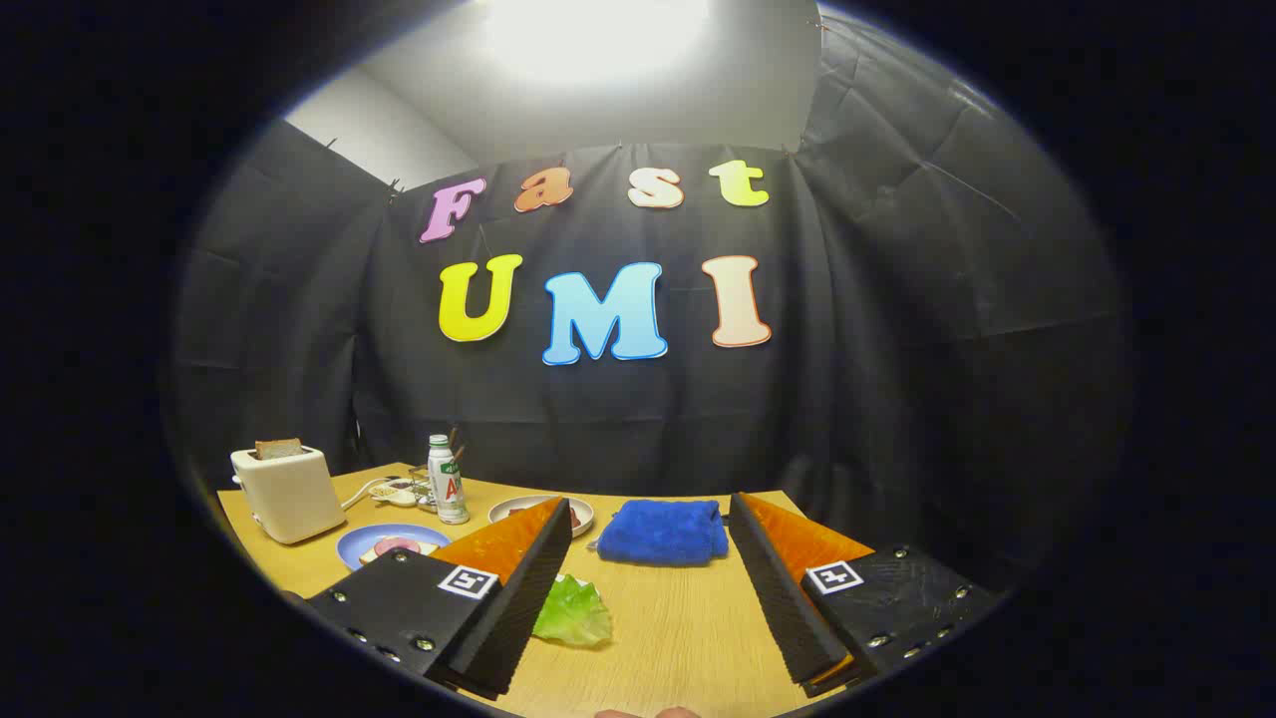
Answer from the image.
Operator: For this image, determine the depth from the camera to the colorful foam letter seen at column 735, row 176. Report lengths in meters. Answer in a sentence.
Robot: I'd estimate 0.90 m.
